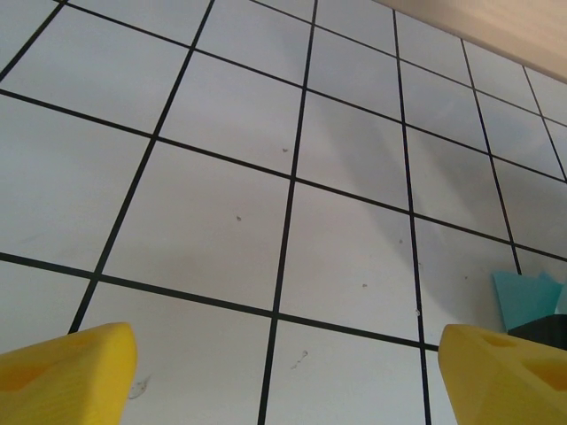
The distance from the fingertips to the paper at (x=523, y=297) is 25.5 cm.
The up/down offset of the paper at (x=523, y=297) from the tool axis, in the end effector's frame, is 10.4 cm down.
